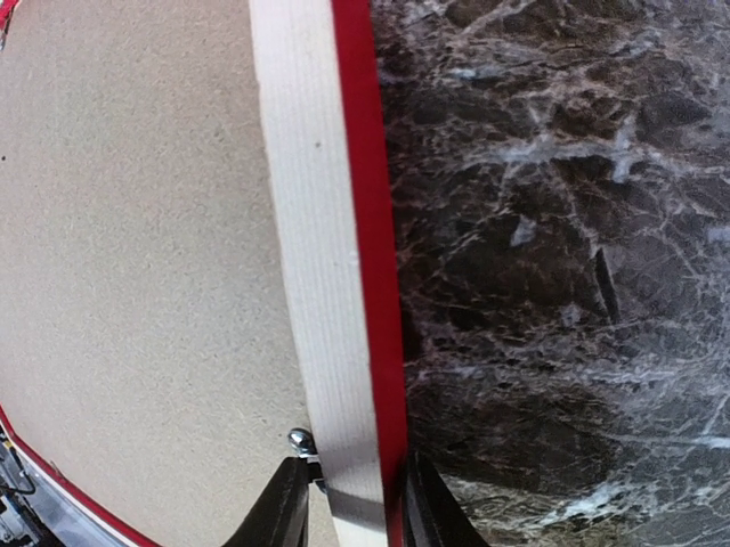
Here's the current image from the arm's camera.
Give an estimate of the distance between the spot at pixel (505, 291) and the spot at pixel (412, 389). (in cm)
around 3 cm
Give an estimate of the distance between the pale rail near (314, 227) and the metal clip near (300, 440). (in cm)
around 7 cm
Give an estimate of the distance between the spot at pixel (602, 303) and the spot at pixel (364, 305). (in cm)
around 5 cm
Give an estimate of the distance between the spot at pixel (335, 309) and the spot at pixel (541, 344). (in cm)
around 4 cm
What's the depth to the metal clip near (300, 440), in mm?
around 104 mm
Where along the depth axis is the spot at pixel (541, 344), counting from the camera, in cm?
around 8 cm
